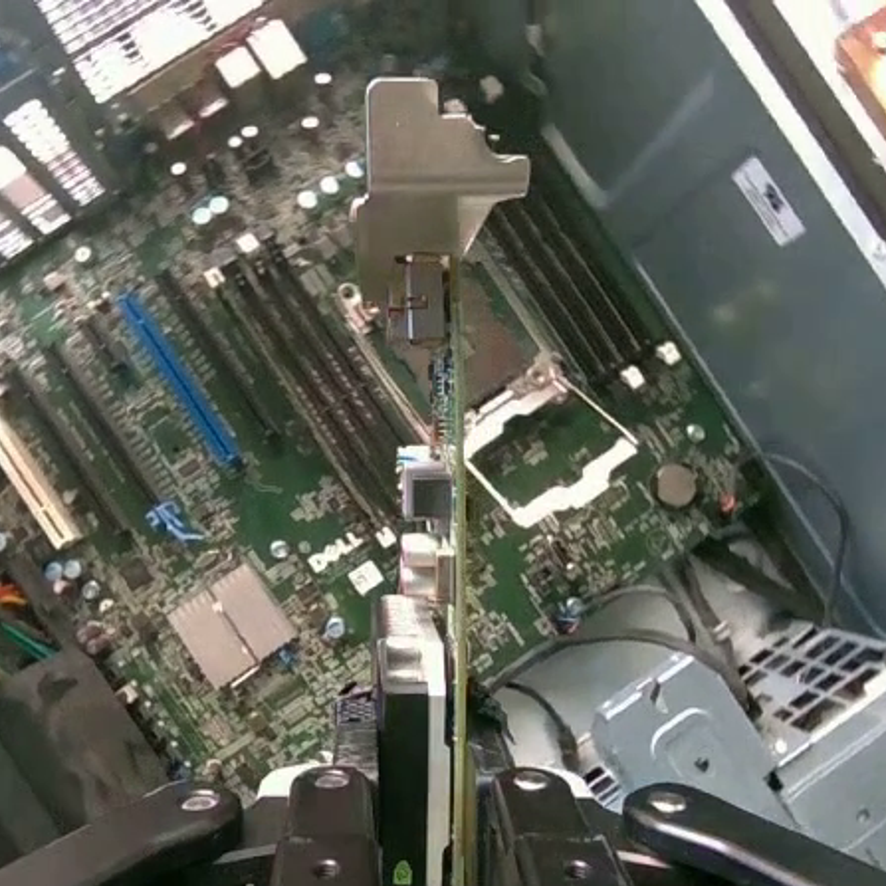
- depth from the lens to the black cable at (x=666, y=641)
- 312 mm
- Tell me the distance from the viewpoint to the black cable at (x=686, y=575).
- 384 mm
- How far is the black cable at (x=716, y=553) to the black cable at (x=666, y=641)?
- 91 mm
